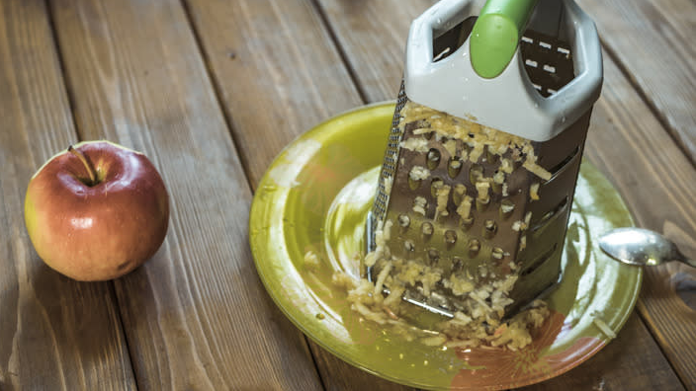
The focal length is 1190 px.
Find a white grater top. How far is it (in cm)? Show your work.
Position in the image: (513, 82)
Opposite edges: (406, 58), (600, 80)
Size in the image = √((600 - 406)² + (80 - 58)²) = 195 px
Actual size ≈ 8.7 cm
Depth = focal length × actual size / size in the image = 1190 × 8.7 / 195 = 53.1 cm
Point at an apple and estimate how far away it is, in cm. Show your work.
Position in the image: (96, 210)
Opposite edges: (27, 230), (166, 192)
Size in the image = √((166 - 27)² + (230 - 192)²) = 144 px
Actual size ≈ 7.3 cm
Depth = focal length × actual size / size in the image = 1190 × 7.3 / 144 = 60.3 cm
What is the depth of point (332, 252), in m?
0.633
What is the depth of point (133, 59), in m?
0.748
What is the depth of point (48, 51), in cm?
74.8
